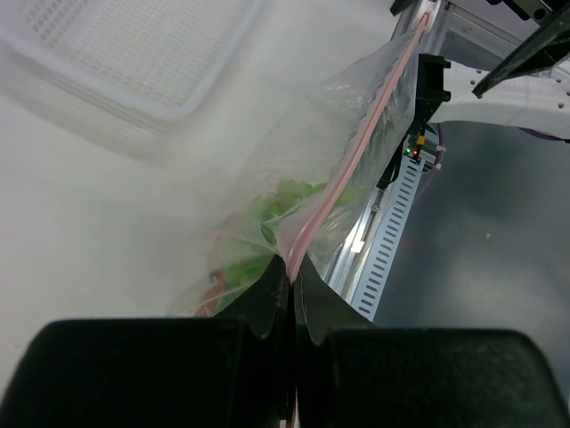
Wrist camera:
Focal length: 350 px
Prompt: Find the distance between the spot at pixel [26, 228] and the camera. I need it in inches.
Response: 17.2 in.

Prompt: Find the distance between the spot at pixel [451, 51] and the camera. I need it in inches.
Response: 25.0 in.

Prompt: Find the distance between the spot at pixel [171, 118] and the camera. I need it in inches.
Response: 15.8 in.

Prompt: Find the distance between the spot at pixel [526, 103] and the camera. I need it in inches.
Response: 16.7 in.

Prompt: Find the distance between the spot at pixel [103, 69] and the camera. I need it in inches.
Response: 19.5 in.

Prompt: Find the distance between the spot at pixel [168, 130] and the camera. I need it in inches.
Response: 19.7 in.

